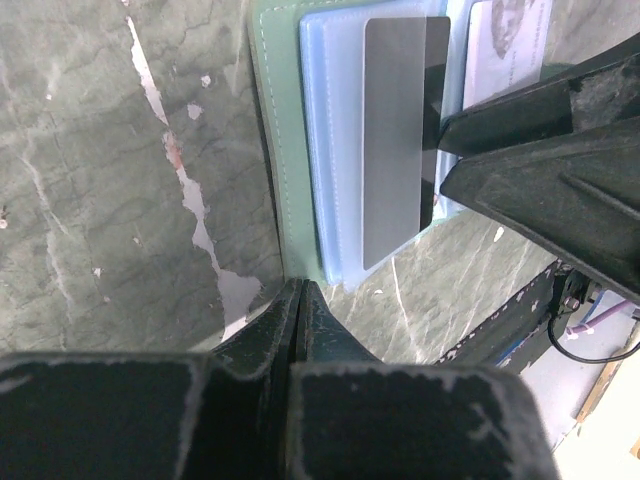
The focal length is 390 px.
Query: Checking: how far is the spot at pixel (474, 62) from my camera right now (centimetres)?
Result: 15.7
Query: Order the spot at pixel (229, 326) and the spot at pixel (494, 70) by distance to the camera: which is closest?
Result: spot at pixel (229, 326)
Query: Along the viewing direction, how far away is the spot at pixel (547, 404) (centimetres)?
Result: 52.8
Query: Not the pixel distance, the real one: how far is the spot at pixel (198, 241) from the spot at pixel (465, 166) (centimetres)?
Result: 9.0
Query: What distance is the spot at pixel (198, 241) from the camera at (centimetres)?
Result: 12.4
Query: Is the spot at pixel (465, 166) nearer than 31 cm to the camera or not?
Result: Yes.
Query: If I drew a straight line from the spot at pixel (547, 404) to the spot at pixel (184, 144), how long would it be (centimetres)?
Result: 59.9
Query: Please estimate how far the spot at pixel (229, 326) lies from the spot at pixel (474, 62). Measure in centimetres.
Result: 14.2
